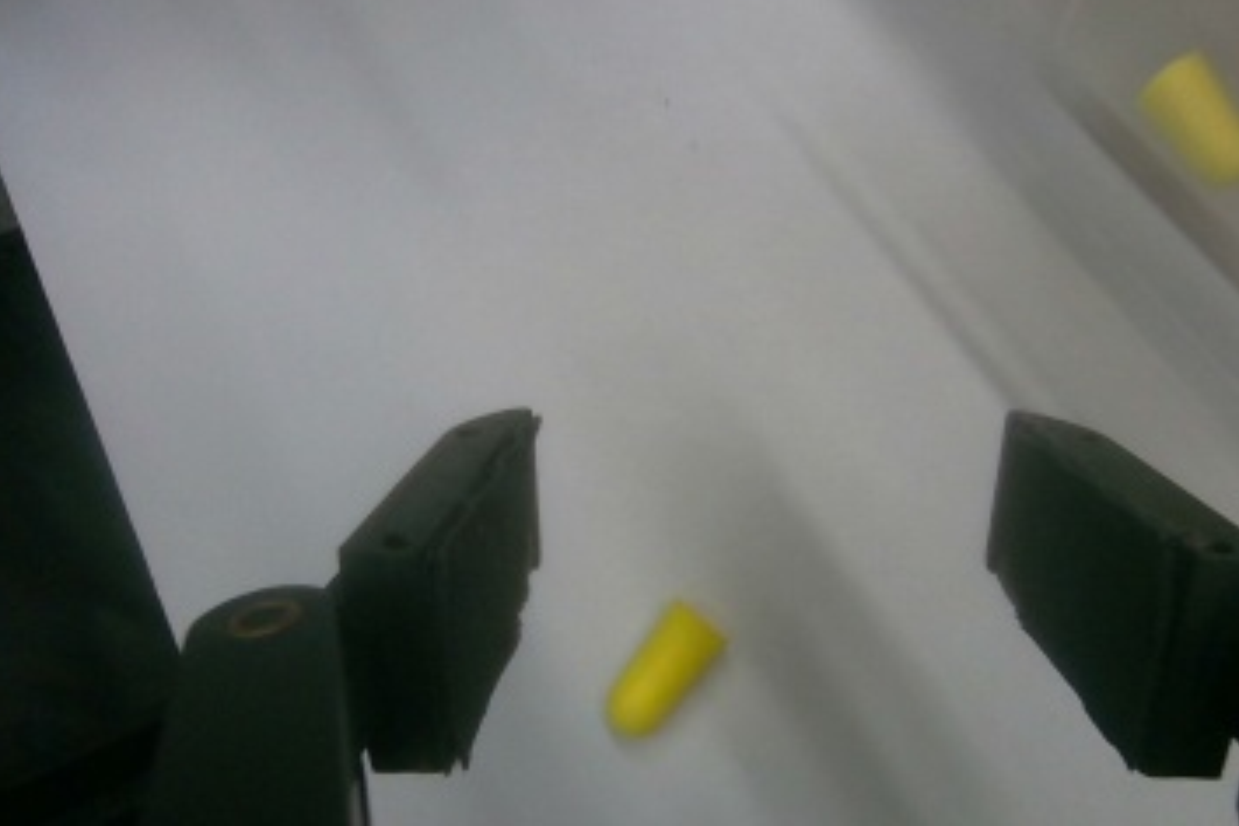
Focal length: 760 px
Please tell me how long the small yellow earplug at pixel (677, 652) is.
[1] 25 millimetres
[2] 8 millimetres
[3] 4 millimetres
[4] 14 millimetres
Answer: [1]
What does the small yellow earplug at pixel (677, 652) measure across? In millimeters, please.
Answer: 11 millimetres
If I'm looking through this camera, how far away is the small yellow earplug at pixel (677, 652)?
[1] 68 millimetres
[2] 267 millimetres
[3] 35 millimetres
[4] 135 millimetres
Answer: [4]
